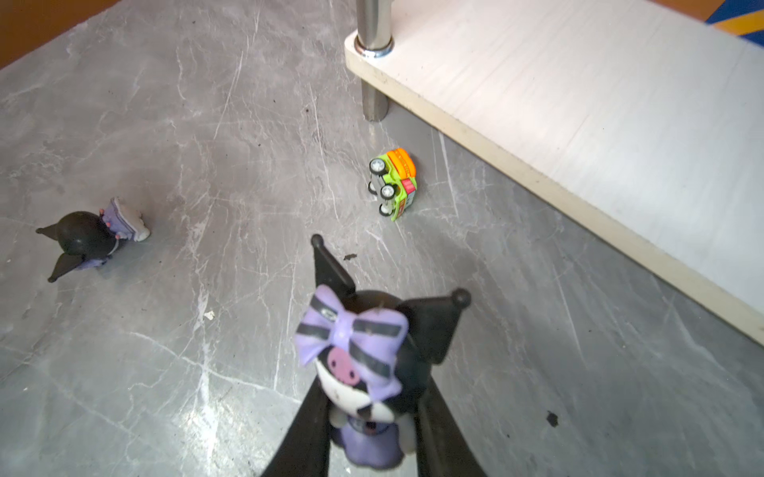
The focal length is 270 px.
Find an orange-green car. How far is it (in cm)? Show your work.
Position in the image: (394, 171)
Edges: (380, 156), (406, 208)
Apparent span = √((406 - 380)² + (208 - 156)²) = 58 px
Physical span ≈ 4.3 cm
Distance = focal length × physical span / apparent span = 270 × 4.3 / 58 = 20.0 cm
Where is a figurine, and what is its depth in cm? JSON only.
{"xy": [88, 234], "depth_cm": 19.6}
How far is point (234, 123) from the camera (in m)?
0.27
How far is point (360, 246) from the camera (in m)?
0.22
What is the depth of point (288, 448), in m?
0.06
